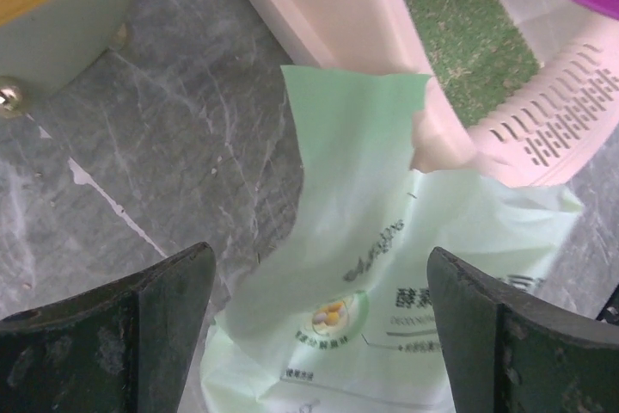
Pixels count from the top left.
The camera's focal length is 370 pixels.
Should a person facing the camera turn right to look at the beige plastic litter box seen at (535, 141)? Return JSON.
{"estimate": "no"}
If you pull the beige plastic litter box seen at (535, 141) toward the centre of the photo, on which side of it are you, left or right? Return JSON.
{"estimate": "left"}
